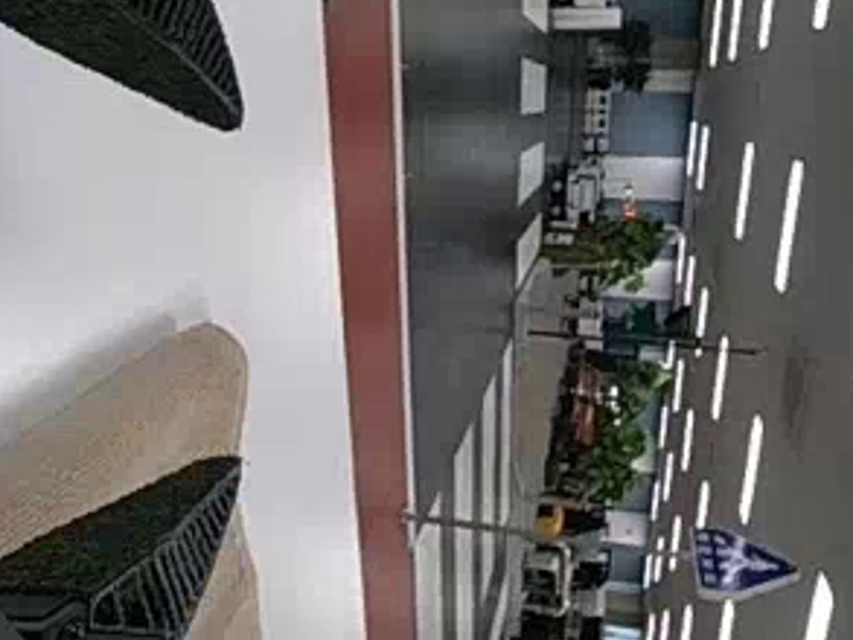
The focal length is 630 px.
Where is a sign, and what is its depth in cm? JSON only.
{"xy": [746, 571], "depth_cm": 298.1}
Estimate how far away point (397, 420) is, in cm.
346.9
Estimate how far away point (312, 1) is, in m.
0.451
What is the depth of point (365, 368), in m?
3.006
